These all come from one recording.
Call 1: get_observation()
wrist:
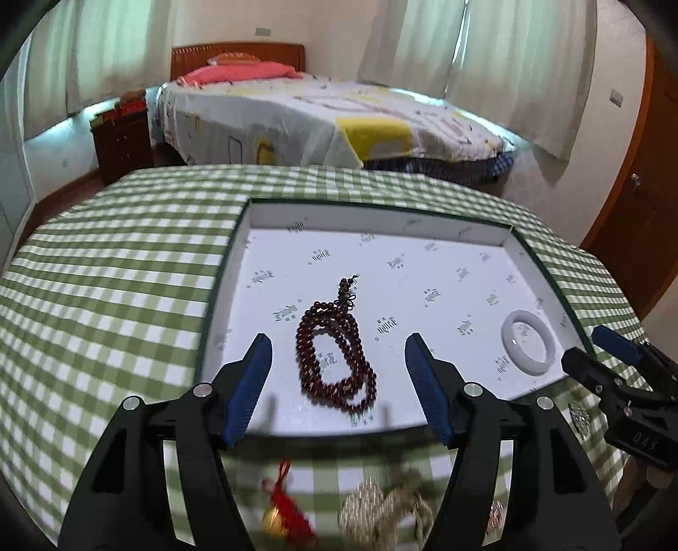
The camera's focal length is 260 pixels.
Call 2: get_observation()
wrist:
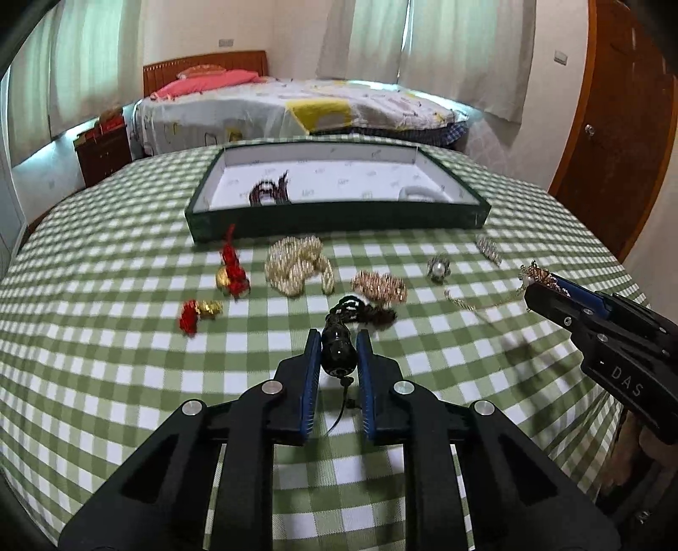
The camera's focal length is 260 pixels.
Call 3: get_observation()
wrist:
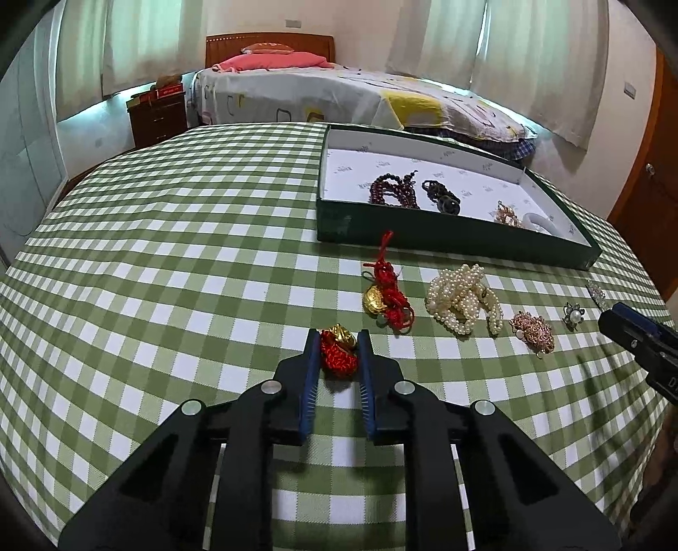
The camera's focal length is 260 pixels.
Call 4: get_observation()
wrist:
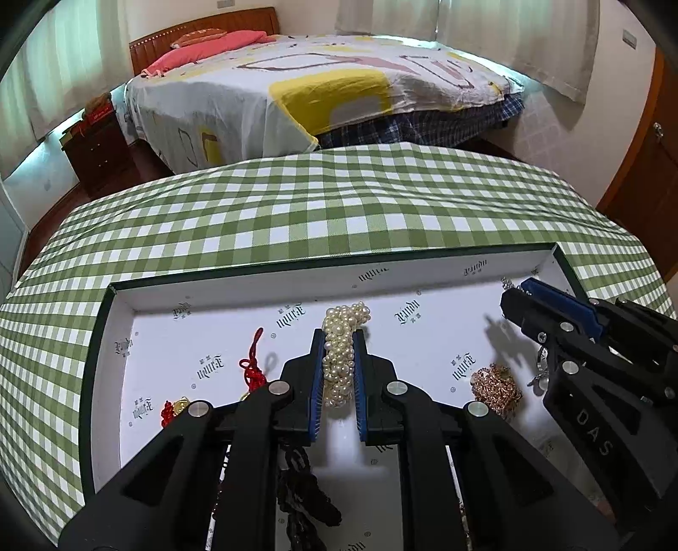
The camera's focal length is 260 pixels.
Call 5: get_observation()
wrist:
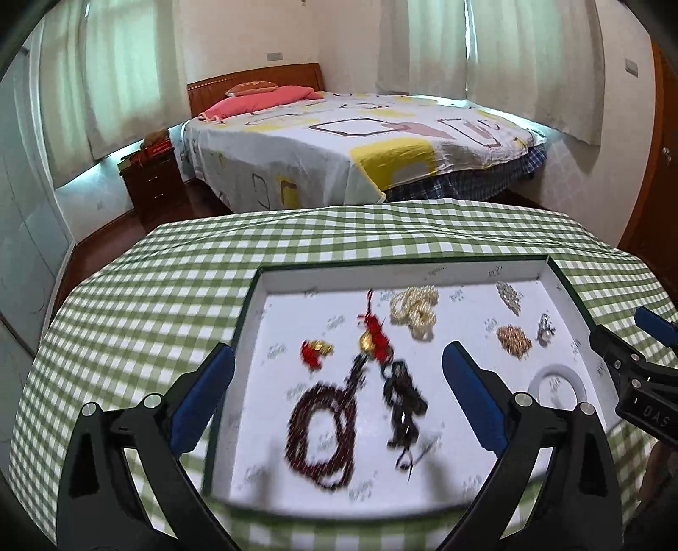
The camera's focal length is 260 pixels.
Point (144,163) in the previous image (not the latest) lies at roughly 1.32 m from the camera.
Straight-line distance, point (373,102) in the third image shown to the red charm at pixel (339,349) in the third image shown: 0.55 m.
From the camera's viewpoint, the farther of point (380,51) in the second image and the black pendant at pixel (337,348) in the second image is point (380,51) in the second image.
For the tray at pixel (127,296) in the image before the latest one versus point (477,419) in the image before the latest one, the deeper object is the tray at pixel (127,296) in the image before the latest one.
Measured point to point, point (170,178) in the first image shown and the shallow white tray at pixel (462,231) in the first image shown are 0.47 m apart.
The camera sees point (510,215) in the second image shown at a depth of 0.34 m.
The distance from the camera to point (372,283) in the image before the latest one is 0.16 m.
